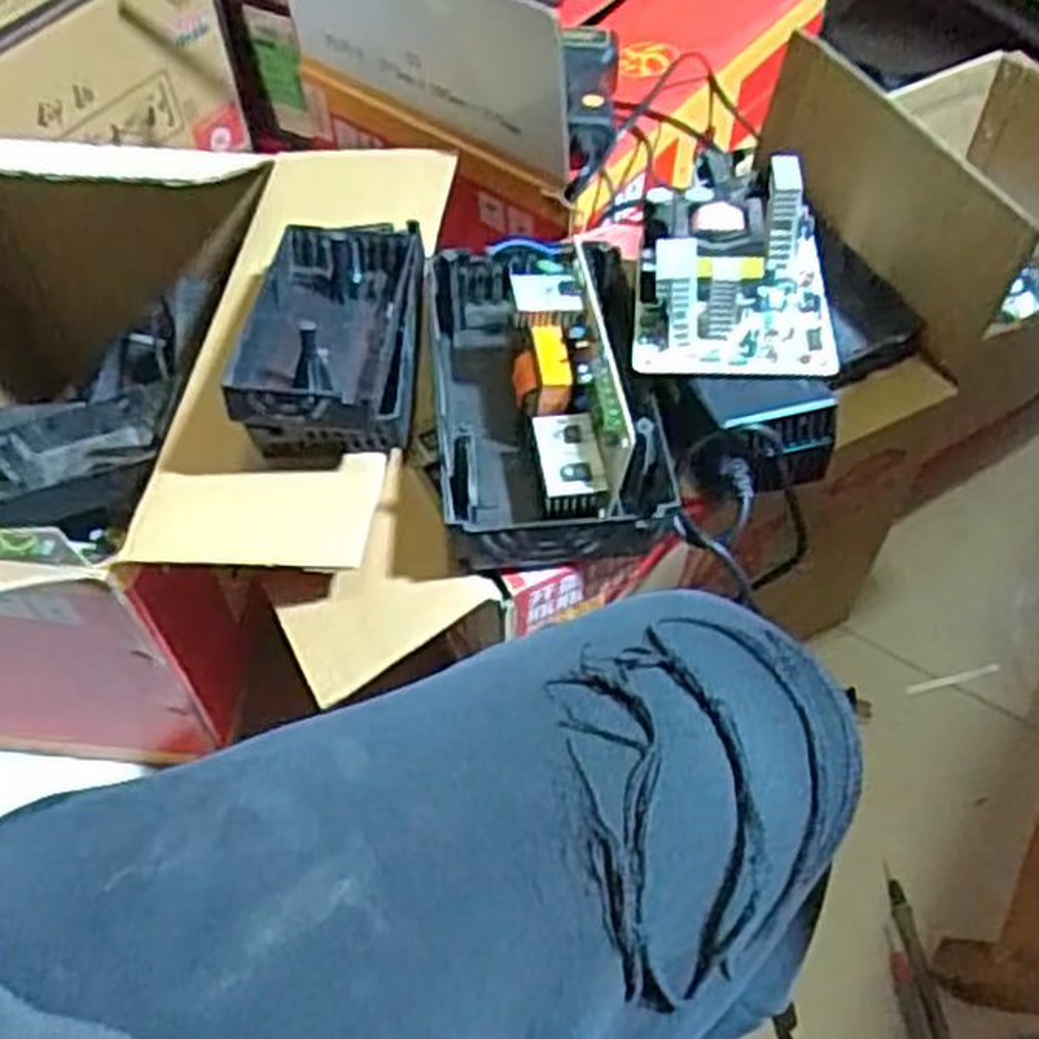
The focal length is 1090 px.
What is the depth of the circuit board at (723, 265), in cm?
64.5
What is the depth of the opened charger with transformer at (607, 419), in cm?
64.0
